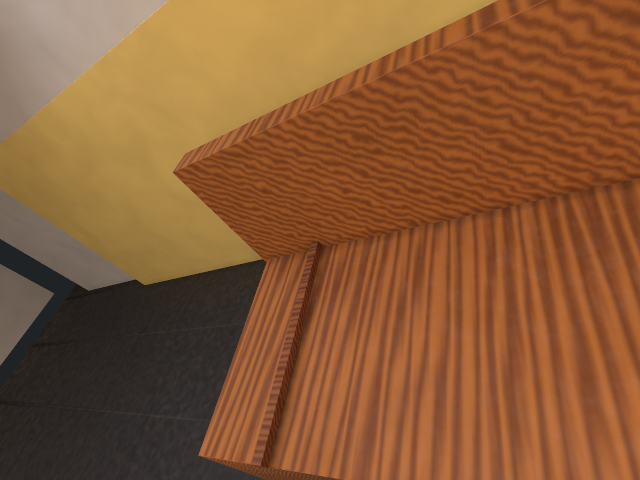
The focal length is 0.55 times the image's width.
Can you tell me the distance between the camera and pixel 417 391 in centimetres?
107.0

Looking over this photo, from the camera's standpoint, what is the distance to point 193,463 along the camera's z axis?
1.902m

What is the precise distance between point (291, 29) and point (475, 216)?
1.019 m

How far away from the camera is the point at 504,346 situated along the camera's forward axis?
3.353ft

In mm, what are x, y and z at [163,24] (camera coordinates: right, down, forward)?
(-652, -898, 1506)

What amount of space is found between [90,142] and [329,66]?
5.045 ft

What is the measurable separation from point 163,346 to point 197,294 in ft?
1.489

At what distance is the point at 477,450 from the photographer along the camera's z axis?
90.3cm

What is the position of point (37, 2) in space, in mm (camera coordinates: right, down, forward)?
(-1292, -1087, 1653)

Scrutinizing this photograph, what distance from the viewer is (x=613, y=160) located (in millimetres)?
1095

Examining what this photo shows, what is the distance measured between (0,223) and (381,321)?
383.0 cm

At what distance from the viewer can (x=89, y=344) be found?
335.7 cm

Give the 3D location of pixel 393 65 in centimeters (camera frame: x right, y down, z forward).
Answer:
(21.1, -50.1, 103.7)

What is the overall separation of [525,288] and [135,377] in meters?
2.661

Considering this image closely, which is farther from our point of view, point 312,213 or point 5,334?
point 5,334

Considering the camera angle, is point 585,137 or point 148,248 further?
point 148,248

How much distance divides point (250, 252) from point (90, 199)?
46.90 inches

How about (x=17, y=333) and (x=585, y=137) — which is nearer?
(x=585, y=137)

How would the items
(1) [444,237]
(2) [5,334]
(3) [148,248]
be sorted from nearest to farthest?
(1) [444,237] < (3) [148,248] < (2) [5,334]

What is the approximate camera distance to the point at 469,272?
1.227 m

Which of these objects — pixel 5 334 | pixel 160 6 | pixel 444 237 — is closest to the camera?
pixel 444 237

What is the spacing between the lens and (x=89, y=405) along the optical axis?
273.7 cm

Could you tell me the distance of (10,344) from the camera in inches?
169.19
